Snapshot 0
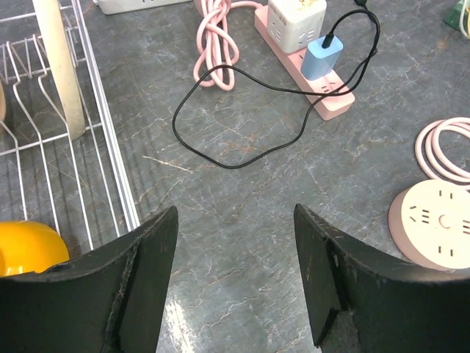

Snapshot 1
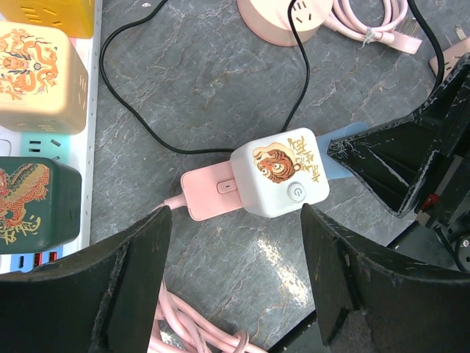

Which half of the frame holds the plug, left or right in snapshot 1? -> Right.
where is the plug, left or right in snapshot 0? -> Right.
